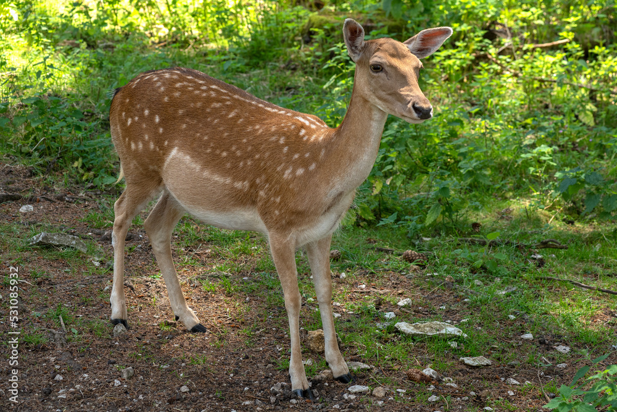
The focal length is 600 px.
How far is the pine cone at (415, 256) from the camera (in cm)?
562.9
